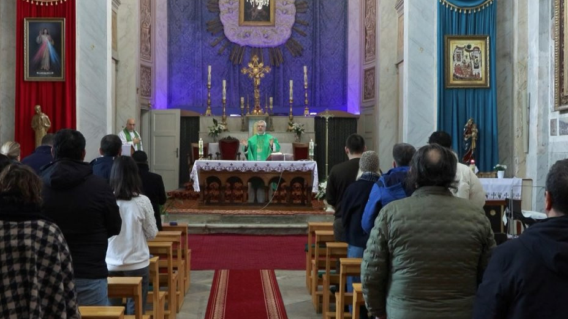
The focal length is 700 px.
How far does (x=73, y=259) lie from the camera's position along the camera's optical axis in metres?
4.08

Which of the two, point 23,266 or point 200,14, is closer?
point 23,266

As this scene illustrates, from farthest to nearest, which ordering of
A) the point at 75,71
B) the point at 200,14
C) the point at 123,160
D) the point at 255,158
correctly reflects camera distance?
the point at 200,14, the point at 255,158, the point at 75,71, the point at 123,160

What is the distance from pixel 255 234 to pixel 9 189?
941 cm

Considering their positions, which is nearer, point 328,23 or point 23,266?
point 23,266

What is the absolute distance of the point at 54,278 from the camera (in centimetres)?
297

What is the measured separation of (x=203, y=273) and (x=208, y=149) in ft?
30.2

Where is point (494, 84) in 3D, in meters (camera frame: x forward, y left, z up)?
(12.25, -3.69, 1.32)

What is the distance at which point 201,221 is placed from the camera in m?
12.7

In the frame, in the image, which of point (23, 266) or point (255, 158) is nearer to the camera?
point (23, 266)

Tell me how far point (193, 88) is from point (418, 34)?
9.71 m

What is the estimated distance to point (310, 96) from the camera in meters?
21.1

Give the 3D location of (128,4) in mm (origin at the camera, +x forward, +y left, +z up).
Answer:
(17117, 3814, 3812)

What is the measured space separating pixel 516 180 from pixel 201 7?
45.1ft

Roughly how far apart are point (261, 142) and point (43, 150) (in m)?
9.15

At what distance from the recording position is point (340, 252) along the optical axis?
676 centimetres

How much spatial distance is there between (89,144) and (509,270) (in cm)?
1107

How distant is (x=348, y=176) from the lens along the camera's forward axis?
6.46 metres

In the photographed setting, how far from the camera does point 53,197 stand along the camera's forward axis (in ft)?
13.2

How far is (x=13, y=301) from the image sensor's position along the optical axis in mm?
2893

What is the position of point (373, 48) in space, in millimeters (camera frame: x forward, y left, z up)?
(18710, -2394, 2984)

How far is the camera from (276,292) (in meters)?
7.84

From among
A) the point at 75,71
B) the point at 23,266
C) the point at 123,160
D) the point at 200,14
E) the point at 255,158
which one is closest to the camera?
the point at 23,266
